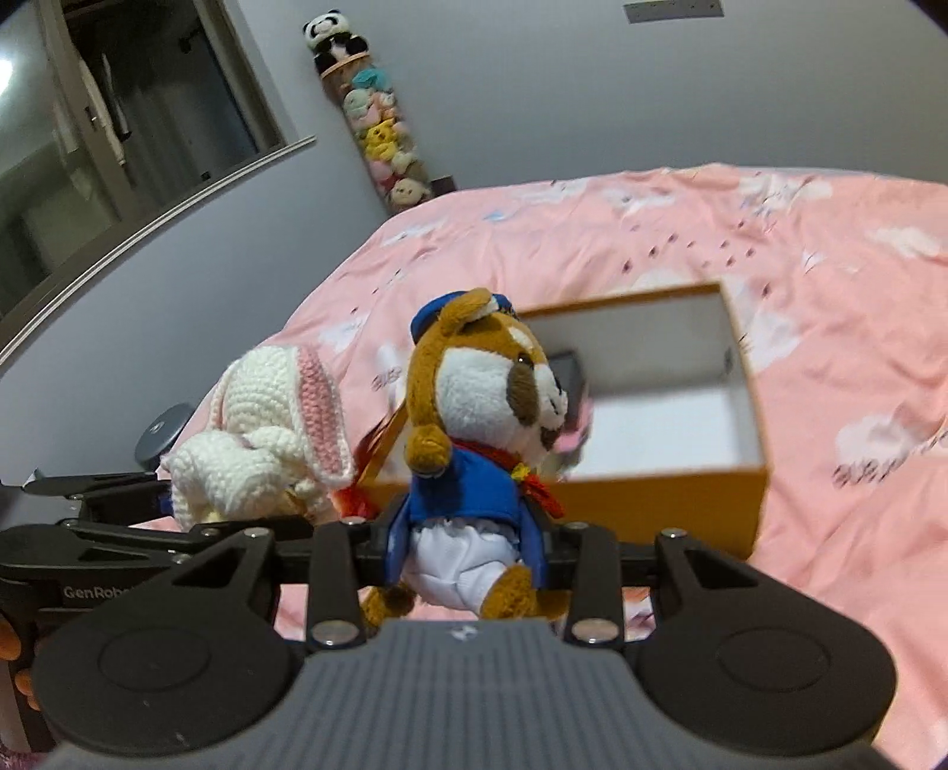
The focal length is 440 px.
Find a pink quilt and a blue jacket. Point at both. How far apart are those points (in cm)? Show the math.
Pink quilt: pixel (834, 268), depth ≈ 42.1 cm
Blue jacket: pixel (475, 487), depth ≈ 11.9 cm
Gap across the image ≈ 53.1 cm
Depth gap = 42.1 - 11.9 = 30.2 cm
Distance = √(gap across the image² + depth gap²) = √(53.1² + 30.2²) = 61.1 cm
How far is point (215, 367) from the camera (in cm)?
139.2
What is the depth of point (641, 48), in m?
1.325
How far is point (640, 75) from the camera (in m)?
1.416
